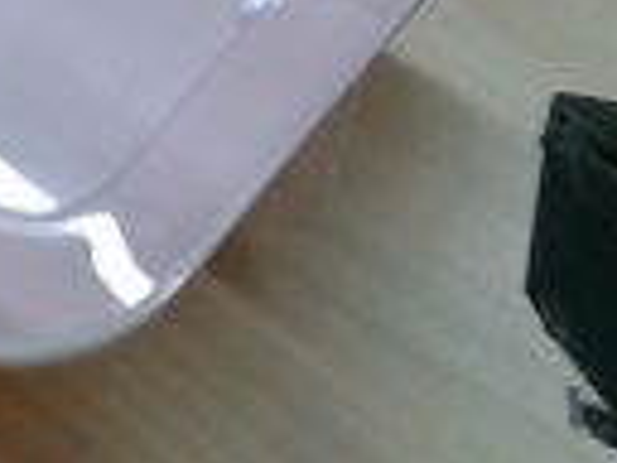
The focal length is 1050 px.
The real-world distance between the spot at (339, 315) and the spot at (209, 118) is approximately 0.10 metres.
The z-distance from the camera to the spot at (426, 171) is 0.26 metres.
Of the spot at (209, 118) and the spot at (339, 315), the shallower in depth is the spot at (209, 118).
Seen from the camera, the spot at (489, 142) lies at a depth of 0.27 metres.
From the lens, the spot at (2, 378) is about 0.25 metres away.
The depth of the spot at (498, 21) is 0.28 metres.
Between the spot at (2, 378) and the spot at (498, 21), the distance is 0.15 metres.
The estimated distance from the spot at (426, 171) to the spot at (407, 460) is 0.07 metres.
